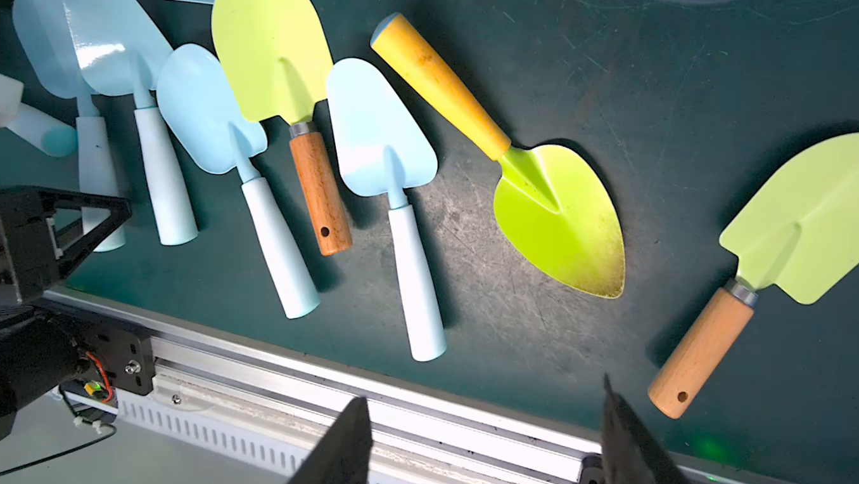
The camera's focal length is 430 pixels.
Will the fingertips stop short of the wooden handle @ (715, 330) if the gripper is pushed forward 0.3 meters?
no
To widen the gripper's gap from the lime-green shovel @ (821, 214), is a move to the left or to the right needed?
left
To come in line with the gripper, should the wooden handle be moved right or left in this photo?
left
Direction in the image for moving the lime-green shovel to the wooden handle? Answer up or down.
down
fingertips past the lime-green shovel after moving the gripper 0.095 meters forward?
no
